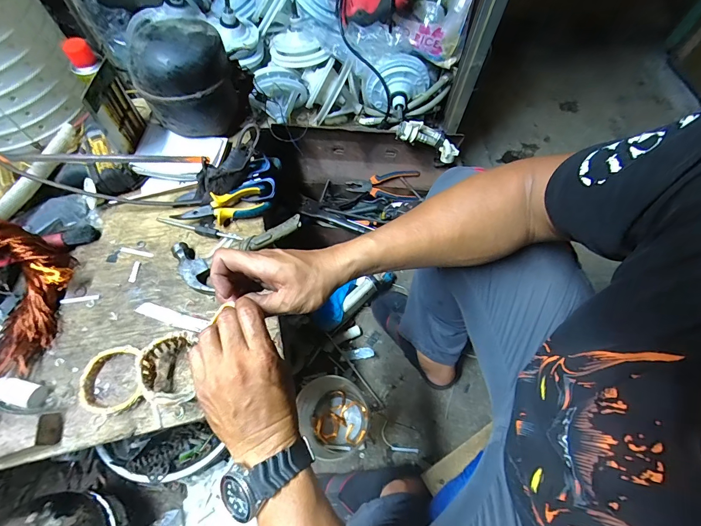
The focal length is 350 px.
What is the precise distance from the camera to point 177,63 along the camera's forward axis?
540 millimetres

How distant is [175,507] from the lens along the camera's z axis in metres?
0.68

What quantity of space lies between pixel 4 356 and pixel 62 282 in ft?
0.38

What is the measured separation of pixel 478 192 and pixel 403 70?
54.6 centimetres

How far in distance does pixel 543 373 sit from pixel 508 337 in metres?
0.15

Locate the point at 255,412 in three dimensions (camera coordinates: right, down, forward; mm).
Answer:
(-82, 129, 301)

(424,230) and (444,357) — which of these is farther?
(444,357)

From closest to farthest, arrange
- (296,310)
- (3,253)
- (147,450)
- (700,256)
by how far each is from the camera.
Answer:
(700,256) → (296,310) → (3,253) → (147,450)

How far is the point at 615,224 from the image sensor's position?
0.913ft

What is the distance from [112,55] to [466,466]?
40.17 inches

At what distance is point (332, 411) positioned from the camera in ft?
2.49

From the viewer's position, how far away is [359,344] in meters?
0.83

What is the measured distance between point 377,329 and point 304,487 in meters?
0.58

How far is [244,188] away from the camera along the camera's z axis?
61.3 centimetres

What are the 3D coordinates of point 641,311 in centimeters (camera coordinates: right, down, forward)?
(20.4, 3.4, 24.6)

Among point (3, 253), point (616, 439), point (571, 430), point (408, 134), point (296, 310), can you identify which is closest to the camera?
point (616, 439)

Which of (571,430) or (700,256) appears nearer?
(700,256)

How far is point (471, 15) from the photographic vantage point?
2.888 ft

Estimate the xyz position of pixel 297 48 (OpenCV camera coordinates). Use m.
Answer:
(-0.123, -0.494, 0.803)

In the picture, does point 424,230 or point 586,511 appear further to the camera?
point 424,230

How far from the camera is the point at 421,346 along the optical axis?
719 mm

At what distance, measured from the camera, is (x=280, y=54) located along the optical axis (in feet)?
2.71

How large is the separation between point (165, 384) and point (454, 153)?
0.74 m
